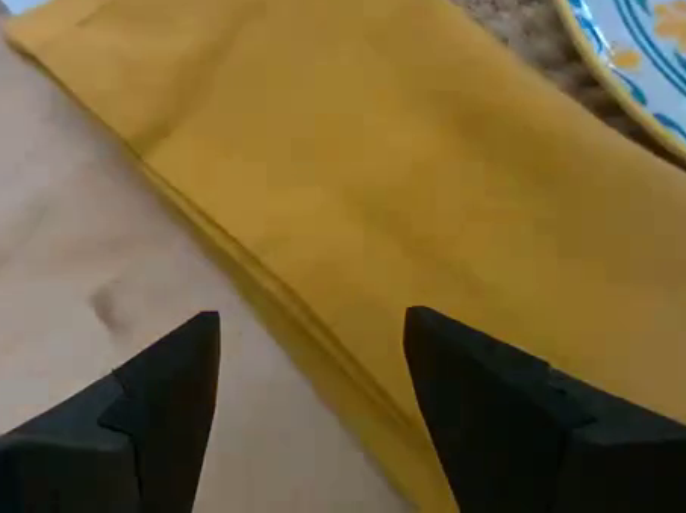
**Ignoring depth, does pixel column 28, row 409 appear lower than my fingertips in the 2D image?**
Yes.

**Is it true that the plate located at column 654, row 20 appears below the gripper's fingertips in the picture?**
No.

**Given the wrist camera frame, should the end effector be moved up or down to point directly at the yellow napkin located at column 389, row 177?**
Shift up.

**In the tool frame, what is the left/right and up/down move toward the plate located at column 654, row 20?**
It's 11.3 cm to the right and 7.0 cm up.

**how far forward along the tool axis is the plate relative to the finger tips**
Close to 7.5 cm.

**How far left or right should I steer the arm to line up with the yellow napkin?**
Probably 2.5 cm to the right.

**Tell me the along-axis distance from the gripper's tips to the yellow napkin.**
Around 4.5 cm forward.

